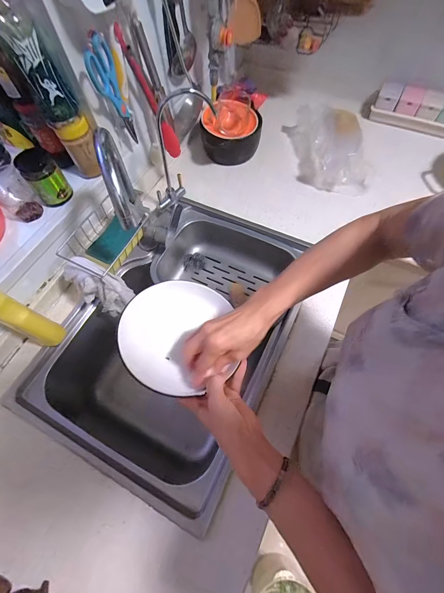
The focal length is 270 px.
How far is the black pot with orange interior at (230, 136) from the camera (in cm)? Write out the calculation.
Edge pixels: (230, 99), (230, 166)
Real span parallel to the image plane ≈ 19.4 cm
Apparent span = 166 - 99 = 67 px
Distance = focal length × real span / apparent span = 270 × 19.4 / 67 = 78.2 cm
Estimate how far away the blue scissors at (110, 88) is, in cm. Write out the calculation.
Edge pixels: (98, 32), (136, 143)
Real span parallel to the image plane ≈ 23.7 cm
Apparent span = √((136 - 98)² + (143 - 32)²) = 117 px
Distance = focal length × real span / apparent span = 270 × 23.7 / 117 = 54.7 cm
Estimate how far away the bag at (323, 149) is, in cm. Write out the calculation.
Edge pixels: (323, 105), (324, 191)
Real span parallel to the image plane ≈ 24.8 cm
Apparent span = √((324 - 323)² + (191 - 105)²) = 86 px
Distance = focal length × real span / apparent span = 270 × 24.8 / 86 = 77.9 cm
